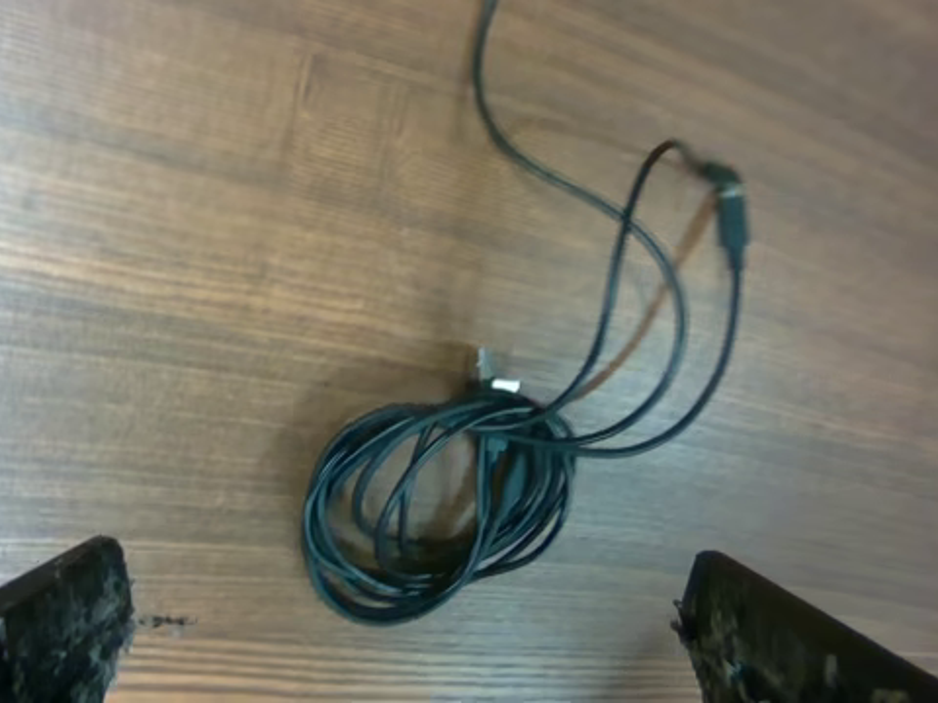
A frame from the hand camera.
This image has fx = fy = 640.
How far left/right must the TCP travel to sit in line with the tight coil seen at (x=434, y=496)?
right 0.8 cm
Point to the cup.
cup not found
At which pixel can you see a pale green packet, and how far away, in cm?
not in this picture
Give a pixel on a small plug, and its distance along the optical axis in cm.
(x=729, y=206), 28.2 cm
